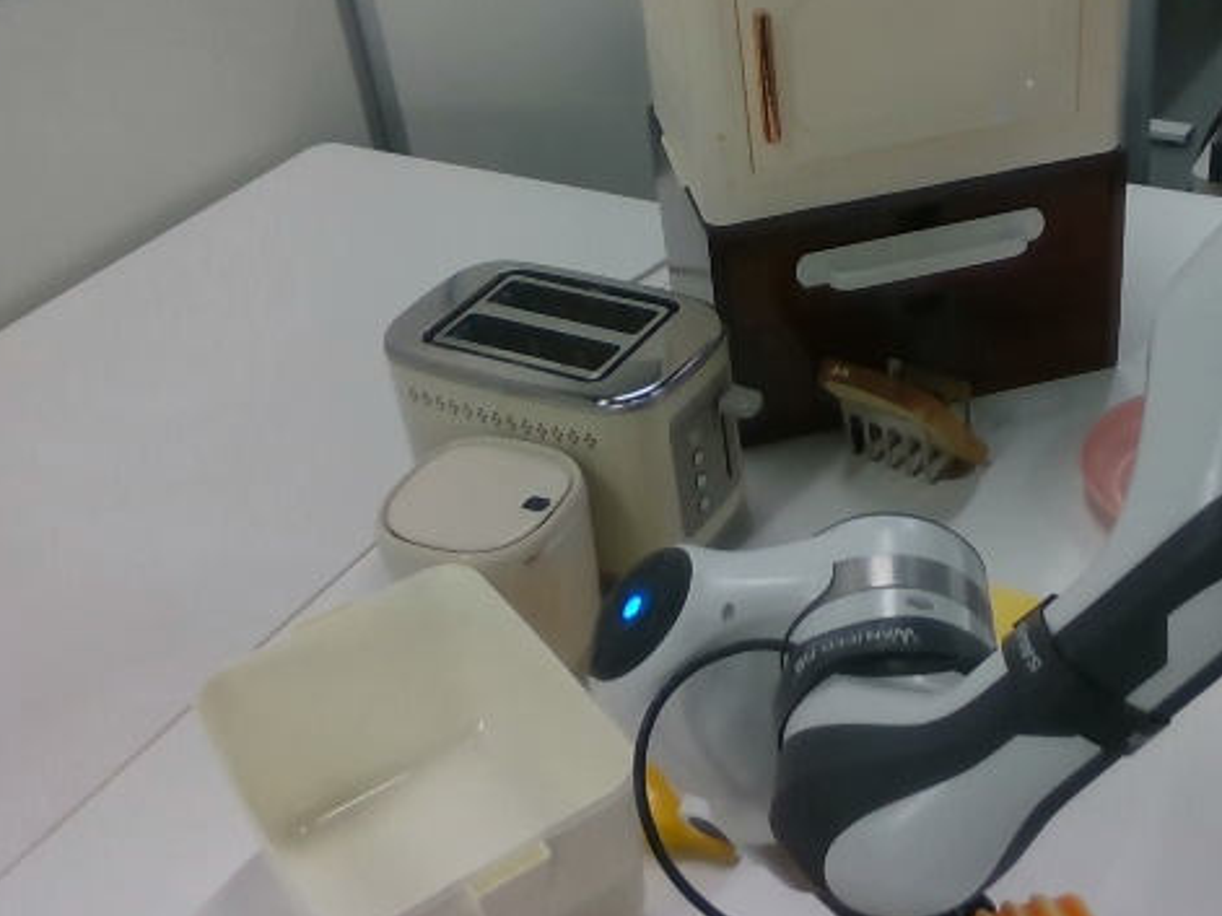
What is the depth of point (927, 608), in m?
0.66
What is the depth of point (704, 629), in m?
0.68
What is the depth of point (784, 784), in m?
0.63
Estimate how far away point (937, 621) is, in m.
0.66
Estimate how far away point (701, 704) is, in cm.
68.2
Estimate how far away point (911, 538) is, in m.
0.69
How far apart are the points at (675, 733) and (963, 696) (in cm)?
15.1
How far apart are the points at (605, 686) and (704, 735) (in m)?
0.05
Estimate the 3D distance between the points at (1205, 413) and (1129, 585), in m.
0.07
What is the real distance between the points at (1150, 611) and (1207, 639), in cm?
2.6
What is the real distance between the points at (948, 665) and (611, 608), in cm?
16.1
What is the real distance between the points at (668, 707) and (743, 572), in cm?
6.6
